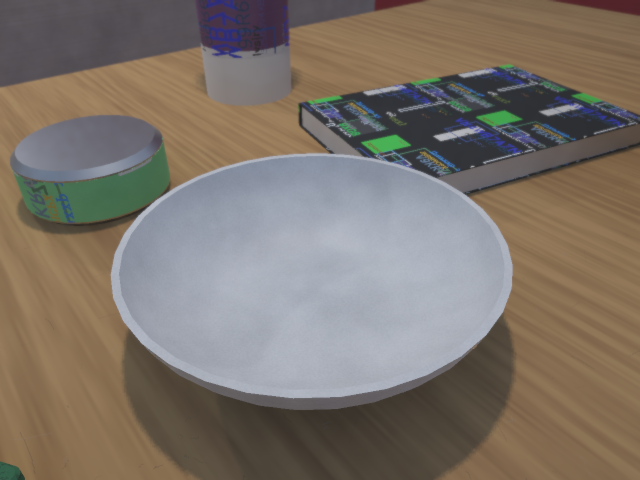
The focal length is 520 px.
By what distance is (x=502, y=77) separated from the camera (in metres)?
0.441

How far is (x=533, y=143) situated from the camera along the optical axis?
13.20 inches

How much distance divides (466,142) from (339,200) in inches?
4.35

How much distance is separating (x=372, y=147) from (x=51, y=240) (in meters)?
0.196

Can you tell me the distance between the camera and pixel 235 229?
0.266m

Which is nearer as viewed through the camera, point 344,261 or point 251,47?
point 344,261

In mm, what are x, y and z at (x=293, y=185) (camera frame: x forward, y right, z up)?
(281, -14, 29)

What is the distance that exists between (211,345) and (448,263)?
111 millimetres

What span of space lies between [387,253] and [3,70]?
2.251 ft

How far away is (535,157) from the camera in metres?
0.333

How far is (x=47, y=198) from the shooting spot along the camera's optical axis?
28.1 cm

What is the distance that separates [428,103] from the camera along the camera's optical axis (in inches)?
15.48

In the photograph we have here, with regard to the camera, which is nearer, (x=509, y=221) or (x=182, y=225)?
(x=182, y=225)

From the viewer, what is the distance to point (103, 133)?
31.3 cm

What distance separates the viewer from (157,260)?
0.756ft

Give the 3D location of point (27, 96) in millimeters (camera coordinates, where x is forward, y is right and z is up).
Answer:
(464, -261, 128)

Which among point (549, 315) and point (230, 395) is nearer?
point (230, 395)
